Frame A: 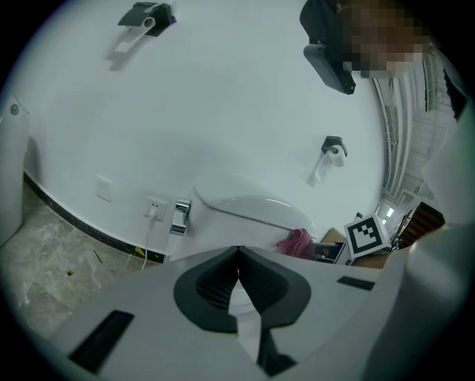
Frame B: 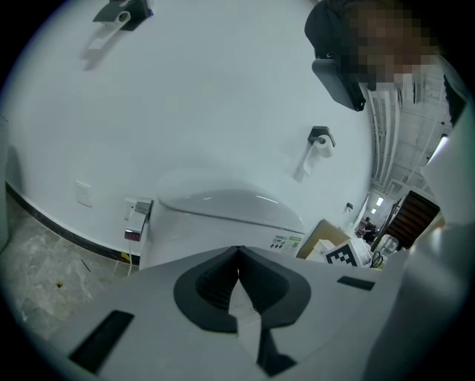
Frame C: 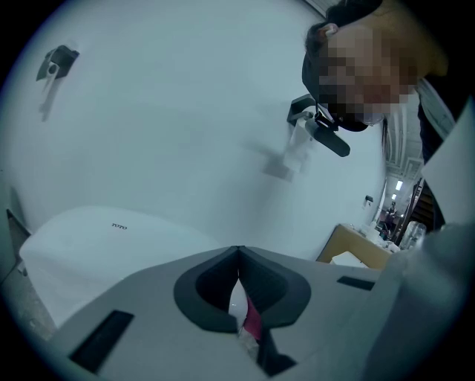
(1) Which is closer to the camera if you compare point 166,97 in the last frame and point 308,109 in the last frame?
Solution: point 166,97 in the last frame
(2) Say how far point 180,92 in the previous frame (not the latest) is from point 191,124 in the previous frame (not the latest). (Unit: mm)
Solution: roughly 118 mm
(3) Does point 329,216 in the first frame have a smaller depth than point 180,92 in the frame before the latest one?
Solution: no
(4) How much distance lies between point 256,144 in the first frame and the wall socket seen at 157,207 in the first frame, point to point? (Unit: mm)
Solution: roughly 483 mm
